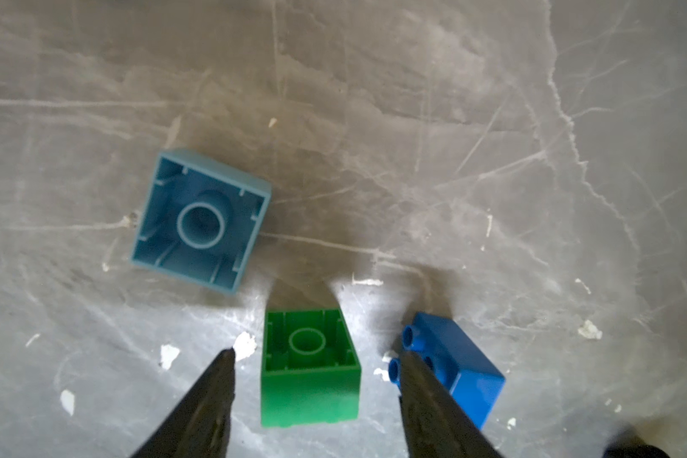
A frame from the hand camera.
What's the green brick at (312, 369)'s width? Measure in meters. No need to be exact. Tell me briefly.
Side to side, the width of the green brick at (312, 369) is about 0.03 meters.
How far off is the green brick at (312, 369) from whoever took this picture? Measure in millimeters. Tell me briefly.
From the viewpoint of this photo, the green brick at (312, 369) is 92 millimeters away.
